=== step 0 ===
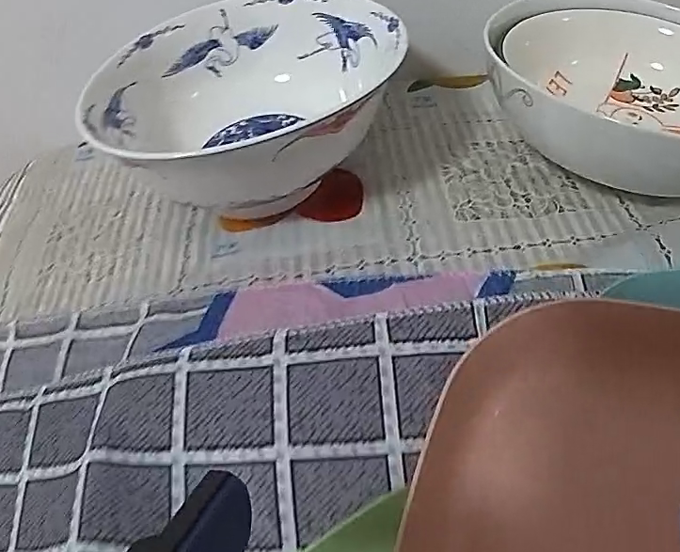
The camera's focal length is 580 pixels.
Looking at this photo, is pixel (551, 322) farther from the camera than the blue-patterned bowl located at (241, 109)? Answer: nope
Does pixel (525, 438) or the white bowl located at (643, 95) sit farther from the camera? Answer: white bowl located at (643, 95)
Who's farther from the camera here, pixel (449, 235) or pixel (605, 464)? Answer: pixel (449, 235)
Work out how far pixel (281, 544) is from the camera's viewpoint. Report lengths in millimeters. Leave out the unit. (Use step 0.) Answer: 195
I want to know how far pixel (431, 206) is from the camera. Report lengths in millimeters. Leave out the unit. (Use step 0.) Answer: 310
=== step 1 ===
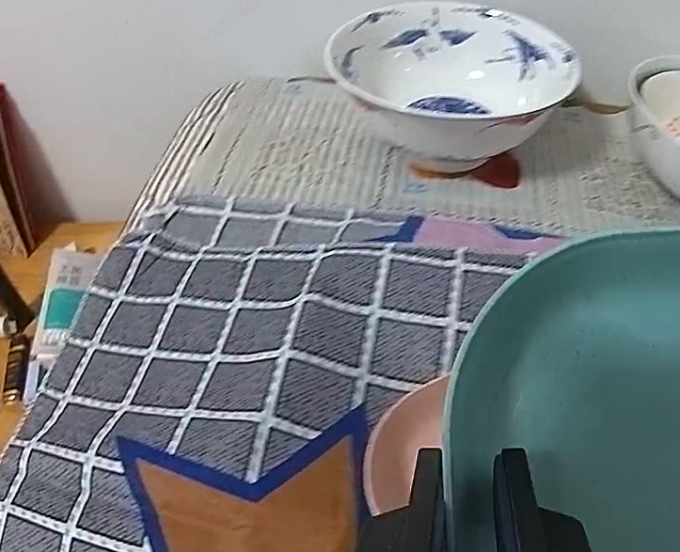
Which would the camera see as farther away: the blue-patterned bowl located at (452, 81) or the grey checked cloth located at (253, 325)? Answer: blue-patterned bowl
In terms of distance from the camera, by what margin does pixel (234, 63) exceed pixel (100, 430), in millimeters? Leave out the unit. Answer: 251
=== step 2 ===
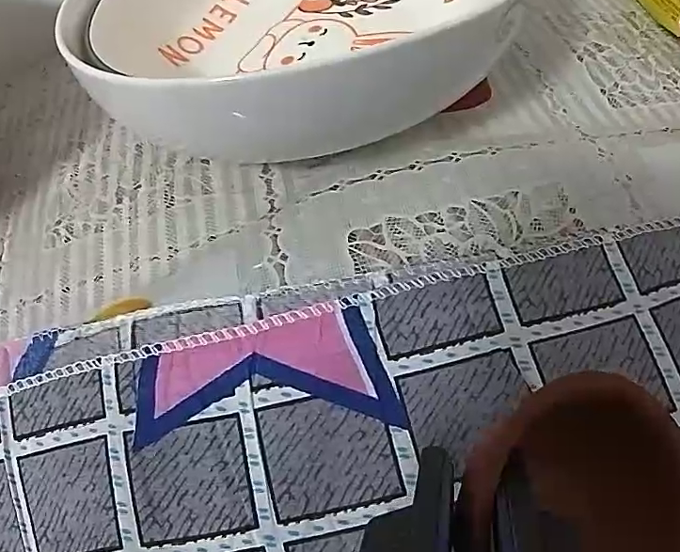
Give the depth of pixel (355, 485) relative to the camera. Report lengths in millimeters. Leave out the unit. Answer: 152
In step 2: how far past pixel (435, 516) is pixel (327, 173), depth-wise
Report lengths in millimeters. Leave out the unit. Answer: 123
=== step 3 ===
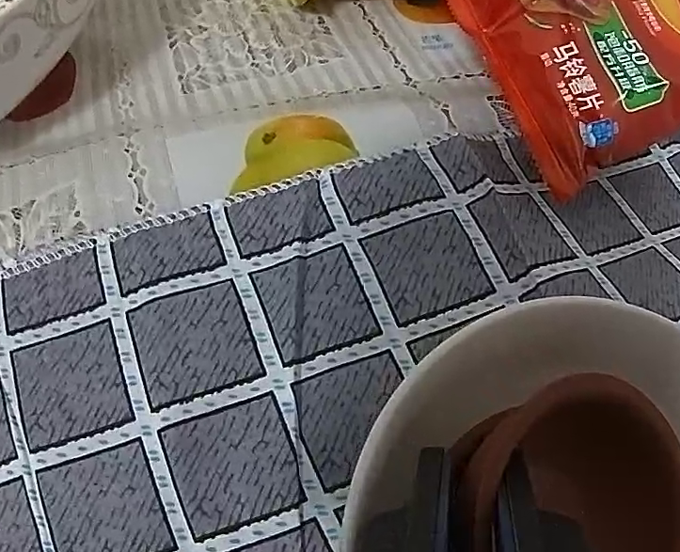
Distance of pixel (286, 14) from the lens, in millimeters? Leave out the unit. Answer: 268
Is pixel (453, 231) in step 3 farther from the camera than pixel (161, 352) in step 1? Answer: nope
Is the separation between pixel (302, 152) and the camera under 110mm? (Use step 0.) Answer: nope
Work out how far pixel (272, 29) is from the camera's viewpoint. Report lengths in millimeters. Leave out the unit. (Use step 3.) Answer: 257
